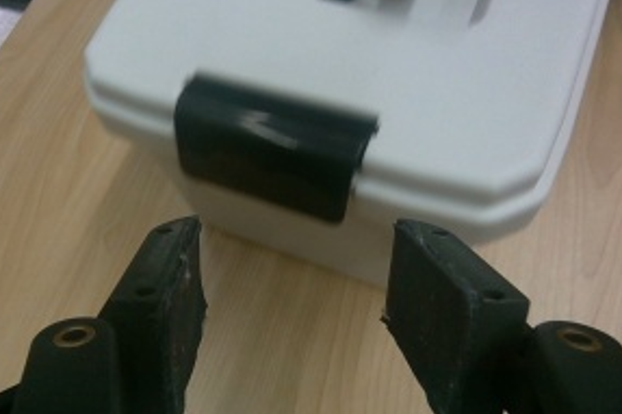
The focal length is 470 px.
> Estimate the physical length of the latch at x=278, y=144 from the picture.
(1) 7 cm
(2) 22 cm
(3) 12 cm
(4) 39 cm
(1) 7 cm
> The latch at x=278, y=144: how wide?
(1) 2 cm
(2) 4 cm
(2) 4 cm
> Along the viewing direction, how far away is the latch at x=278, y=144?
(1) 5 cm
(2) 8 cm
(3) 11 cm
(4) 16 cm
(4) 16 cm
